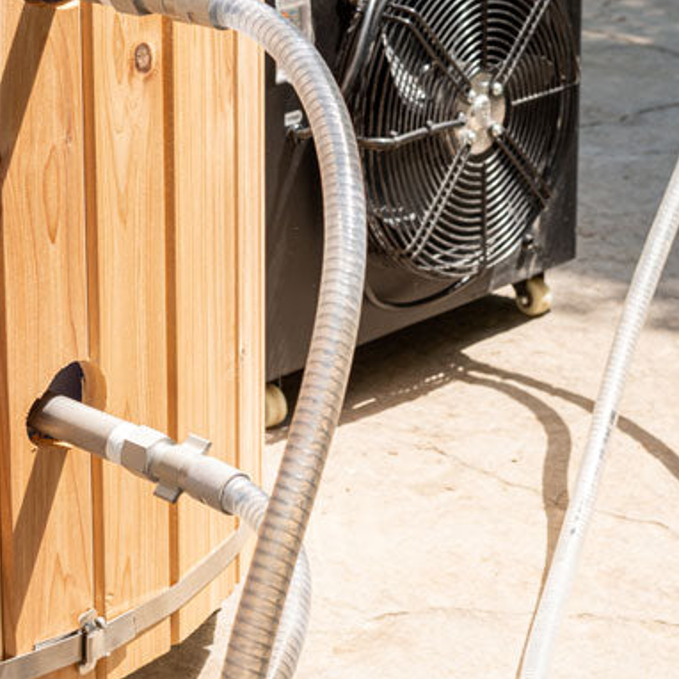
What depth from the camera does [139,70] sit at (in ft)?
6.94

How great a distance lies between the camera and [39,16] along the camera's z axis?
198 cm

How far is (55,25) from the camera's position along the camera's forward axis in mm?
1996

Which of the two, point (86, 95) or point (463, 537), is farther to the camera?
point (463, 537)

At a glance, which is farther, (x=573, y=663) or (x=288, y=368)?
(x=288, y=368)

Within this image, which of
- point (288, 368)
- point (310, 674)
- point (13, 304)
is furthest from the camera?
point (288, 368)

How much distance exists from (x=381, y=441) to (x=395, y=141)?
56 centimetres

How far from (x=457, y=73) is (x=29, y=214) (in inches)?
53.3

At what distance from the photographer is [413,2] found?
3.10 meters

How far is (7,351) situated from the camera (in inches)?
80.4

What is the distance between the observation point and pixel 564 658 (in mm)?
2650

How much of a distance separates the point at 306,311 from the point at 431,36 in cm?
52

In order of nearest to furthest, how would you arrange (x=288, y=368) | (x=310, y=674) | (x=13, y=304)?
(x=13, y=304) → (x=310, y=674) → (x=288, y=368)

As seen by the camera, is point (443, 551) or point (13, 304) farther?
point (443, 551)

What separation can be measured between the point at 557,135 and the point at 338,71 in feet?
2.09

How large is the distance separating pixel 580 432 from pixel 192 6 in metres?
1.70

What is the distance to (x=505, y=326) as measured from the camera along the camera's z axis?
12.6 ft

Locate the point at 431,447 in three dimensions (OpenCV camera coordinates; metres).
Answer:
(0.16, 0.19, 3.30)

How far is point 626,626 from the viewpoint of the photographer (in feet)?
8.97

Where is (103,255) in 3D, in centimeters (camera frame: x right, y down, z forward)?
(-27, -10, 211)

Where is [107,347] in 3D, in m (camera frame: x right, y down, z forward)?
(-0.27, 0.01, 2.16)

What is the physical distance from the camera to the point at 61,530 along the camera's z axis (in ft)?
7.10

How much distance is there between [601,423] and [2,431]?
1.26 meters
